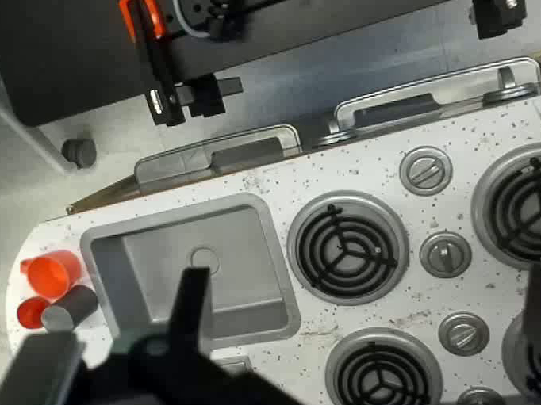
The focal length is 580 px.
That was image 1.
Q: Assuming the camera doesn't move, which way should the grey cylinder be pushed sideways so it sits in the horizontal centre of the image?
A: right
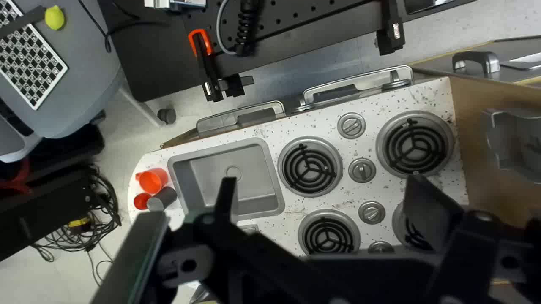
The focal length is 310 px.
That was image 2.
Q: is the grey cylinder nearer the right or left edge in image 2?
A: left
